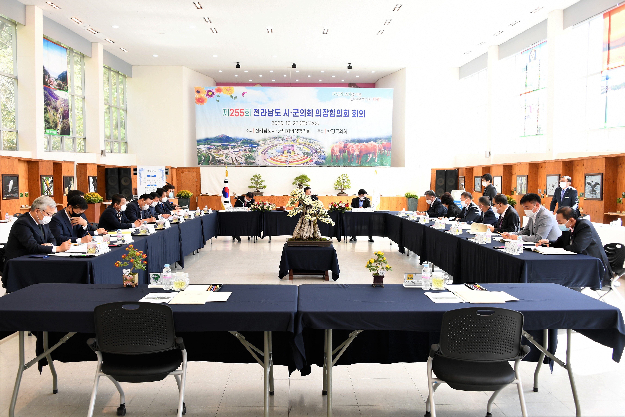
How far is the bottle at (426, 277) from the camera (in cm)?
333.0
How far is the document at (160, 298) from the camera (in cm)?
298.9
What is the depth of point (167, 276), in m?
3.339
